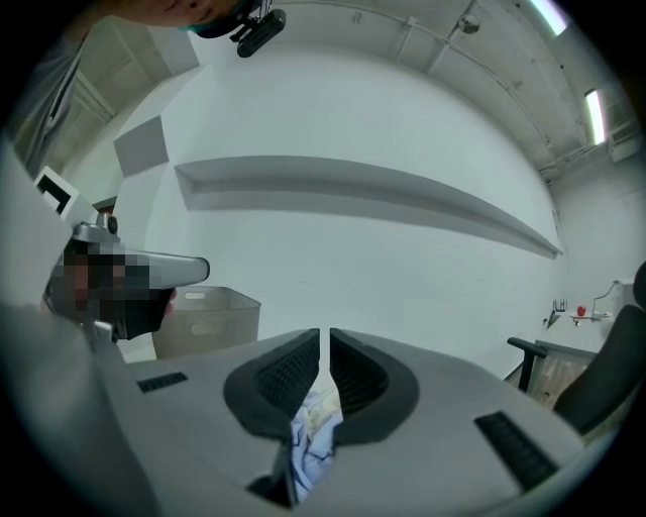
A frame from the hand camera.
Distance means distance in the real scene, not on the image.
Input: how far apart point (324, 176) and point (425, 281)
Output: 63.8cm
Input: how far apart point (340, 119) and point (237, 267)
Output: 73.0cm
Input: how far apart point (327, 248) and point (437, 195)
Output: 60.3cm
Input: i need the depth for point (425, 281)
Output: 61.6cm
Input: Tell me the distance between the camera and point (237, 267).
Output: 55.6cm
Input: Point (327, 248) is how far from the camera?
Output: 59.2cm
